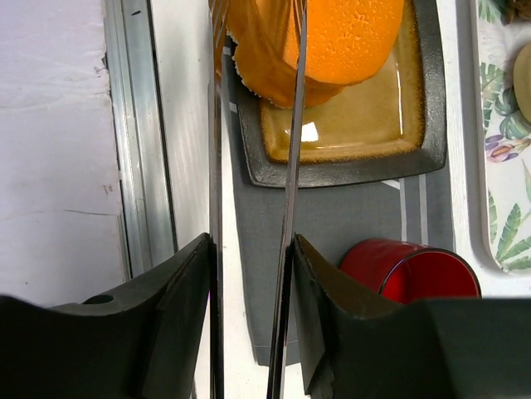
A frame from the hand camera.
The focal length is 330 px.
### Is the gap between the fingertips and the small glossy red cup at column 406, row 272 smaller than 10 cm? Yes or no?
No.

